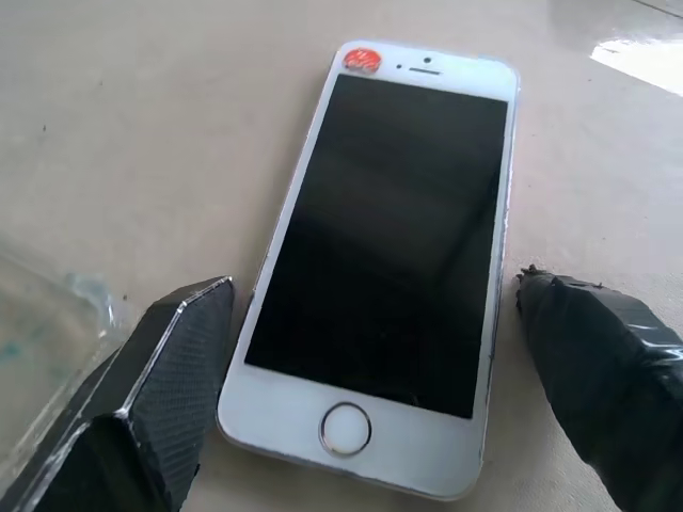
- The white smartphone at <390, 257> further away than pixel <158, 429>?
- Yes
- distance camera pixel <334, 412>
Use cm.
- Depth: 8.4 cm.
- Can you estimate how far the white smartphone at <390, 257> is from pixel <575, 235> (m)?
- Best guess: 0.050 m.
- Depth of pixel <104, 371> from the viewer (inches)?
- Roughly 2.5 in from the viewpoint.
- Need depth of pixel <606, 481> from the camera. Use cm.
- 6.7 cm.
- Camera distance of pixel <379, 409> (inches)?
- Pixel <379, 409> sits about 3.3 in away.
